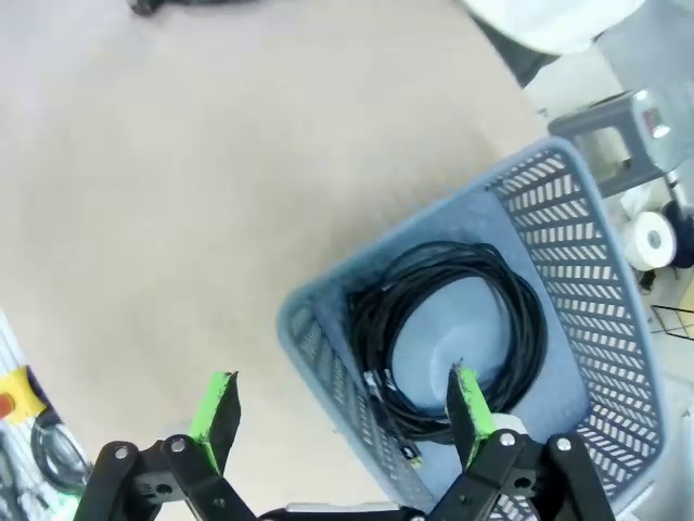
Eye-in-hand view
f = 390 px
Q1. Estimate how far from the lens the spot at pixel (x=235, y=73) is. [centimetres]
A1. The depth is 32.0 cm.

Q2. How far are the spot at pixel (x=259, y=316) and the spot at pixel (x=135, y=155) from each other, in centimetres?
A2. approx 19.1 cm

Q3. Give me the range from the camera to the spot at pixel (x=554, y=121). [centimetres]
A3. It's roughly 121.6 cm from the lens.

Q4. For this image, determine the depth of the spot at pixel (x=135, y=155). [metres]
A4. It's about 0.318 m away.

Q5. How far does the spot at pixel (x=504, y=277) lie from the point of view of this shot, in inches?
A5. 13.1 in.

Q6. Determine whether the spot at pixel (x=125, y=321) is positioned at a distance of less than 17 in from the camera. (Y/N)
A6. Y

